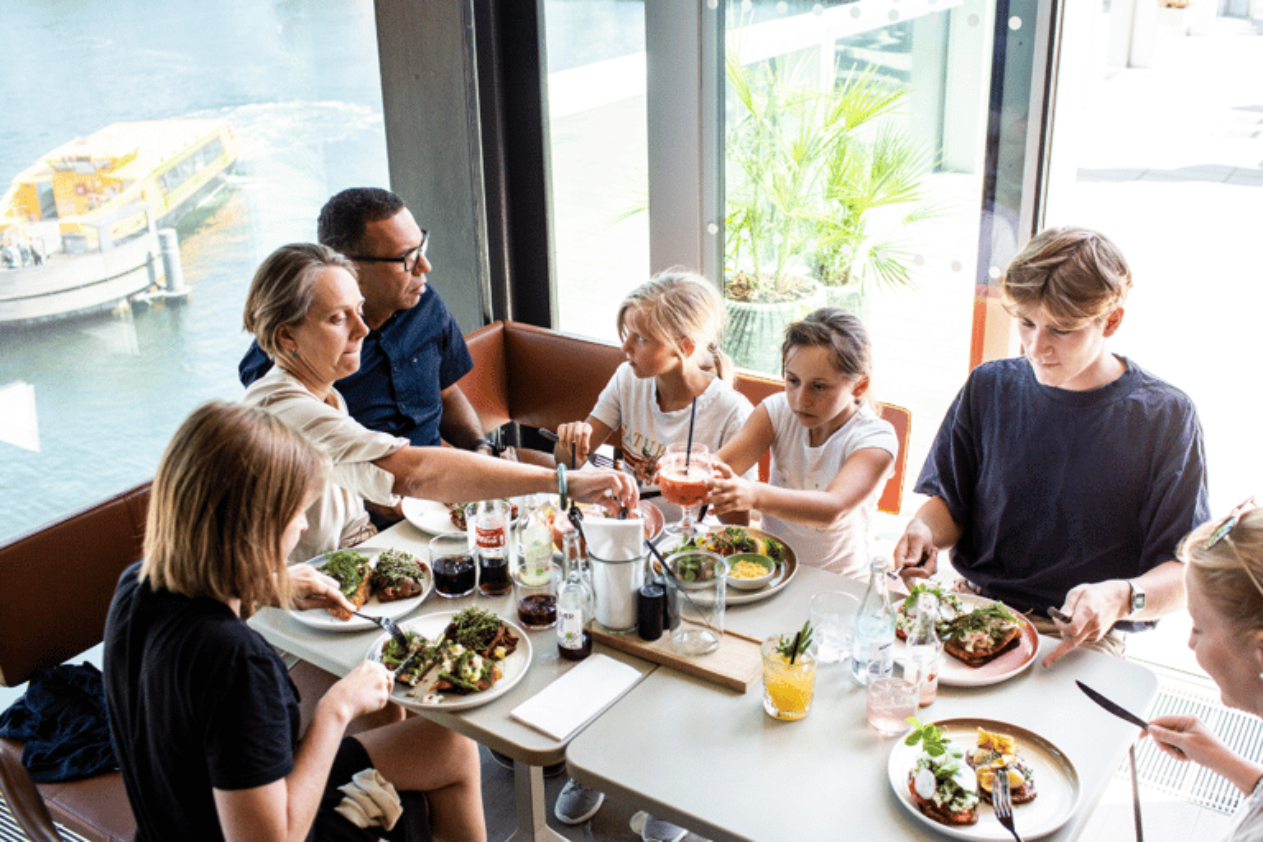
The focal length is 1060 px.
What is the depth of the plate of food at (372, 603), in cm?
207.4
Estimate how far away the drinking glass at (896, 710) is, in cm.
166.0
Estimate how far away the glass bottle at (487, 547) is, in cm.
208.8
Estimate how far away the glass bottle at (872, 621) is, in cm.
179.6
